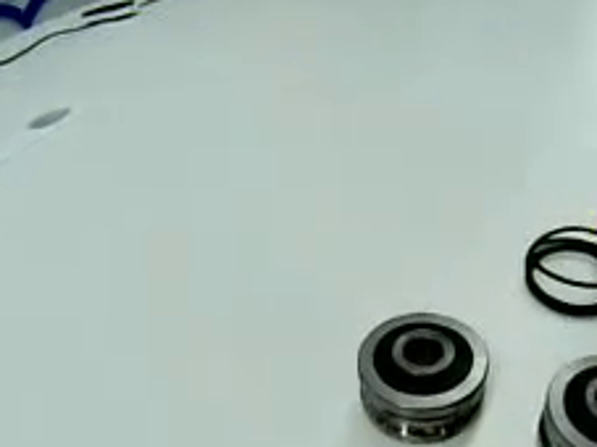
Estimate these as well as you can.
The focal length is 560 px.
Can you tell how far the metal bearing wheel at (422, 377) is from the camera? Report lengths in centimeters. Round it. approx. 16 cm
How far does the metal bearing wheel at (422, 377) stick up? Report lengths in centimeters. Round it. approx. 2 cm
